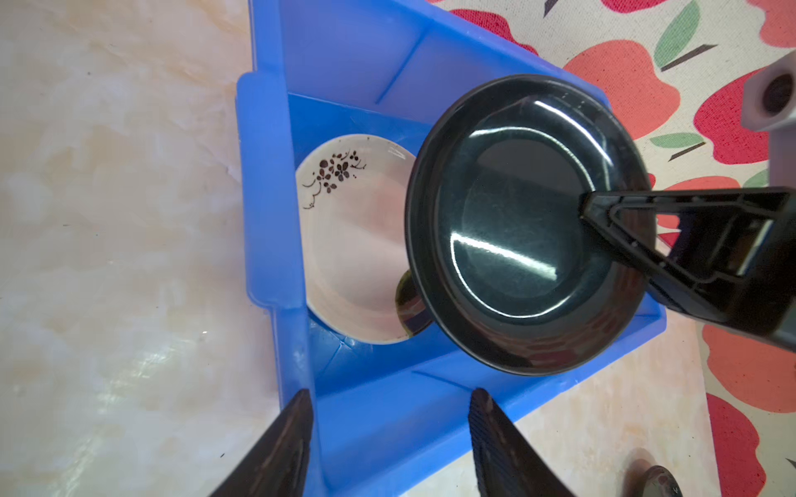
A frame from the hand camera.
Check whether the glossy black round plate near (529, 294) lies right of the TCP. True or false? true
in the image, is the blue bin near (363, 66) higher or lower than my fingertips higher
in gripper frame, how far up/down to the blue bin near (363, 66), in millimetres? up by 105
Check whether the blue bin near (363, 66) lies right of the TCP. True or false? false
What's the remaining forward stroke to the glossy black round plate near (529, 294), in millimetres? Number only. 75
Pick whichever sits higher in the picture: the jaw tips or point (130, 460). the jaw tips
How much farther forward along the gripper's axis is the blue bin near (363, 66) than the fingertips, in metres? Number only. 0.178
